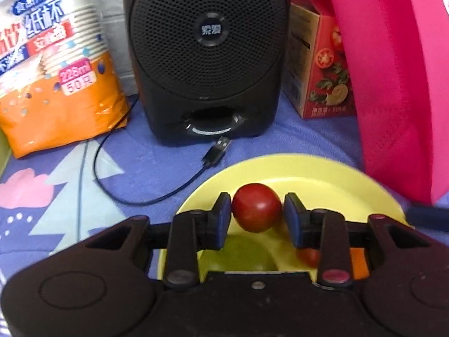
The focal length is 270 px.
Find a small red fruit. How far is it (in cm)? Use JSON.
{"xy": [256, 212], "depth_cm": 14.0}
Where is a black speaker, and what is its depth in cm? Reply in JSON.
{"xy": [208, 22], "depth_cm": 17.2}
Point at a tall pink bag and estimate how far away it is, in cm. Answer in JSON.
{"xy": [421, 43], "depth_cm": 13.9}
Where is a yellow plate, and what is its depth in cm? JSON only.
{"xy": [300, 171], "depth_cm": 21.1}
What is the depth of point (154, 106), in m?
0.205
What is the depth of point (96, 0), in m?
0.227
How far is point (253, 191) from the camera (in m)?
0.146
